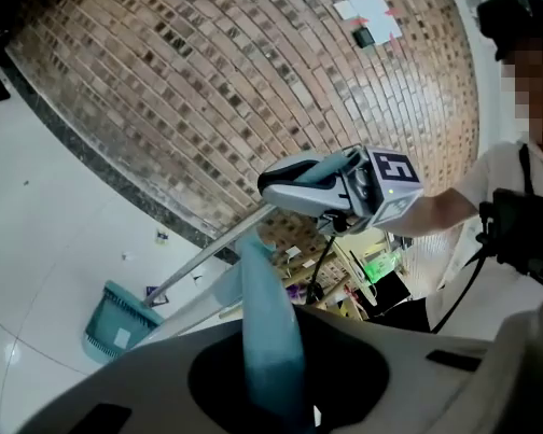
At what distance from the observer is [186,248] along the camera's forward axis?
0.919 meters

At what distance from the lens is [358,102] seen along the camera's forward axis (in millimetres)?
655

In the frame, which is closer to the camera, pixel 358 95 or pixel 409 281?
pixel 358 95

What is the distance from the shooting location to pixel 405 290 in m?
1.455

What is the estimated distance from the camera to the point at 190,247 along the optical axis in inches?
37.23

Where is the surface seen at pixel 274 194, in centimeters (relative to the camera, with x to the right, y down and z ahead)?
(0.3, -2.4, 17.1)

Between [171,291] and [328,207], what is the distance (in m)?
0.806

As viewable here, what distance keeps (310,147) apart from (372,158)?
2.179 feet

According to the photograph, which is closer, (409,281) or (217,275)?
(217,275)

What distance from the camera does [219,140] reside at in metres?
0.698

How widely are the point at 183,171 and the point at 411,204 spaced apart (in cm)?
86.6

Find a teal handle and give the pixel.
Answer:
(266, 333)

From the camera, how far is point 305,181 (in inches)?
7.49

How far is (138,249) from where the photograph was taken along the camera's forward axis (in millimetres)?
657

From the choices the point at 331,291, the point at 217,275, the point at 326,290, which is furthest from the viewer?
the point at 326,290

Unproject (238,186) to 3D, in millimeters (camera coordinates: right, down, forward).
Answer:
(-171, -158, 841)

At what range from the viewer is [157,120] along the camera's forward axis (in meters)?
0.593

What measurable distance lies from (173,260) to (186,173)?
0.456 m
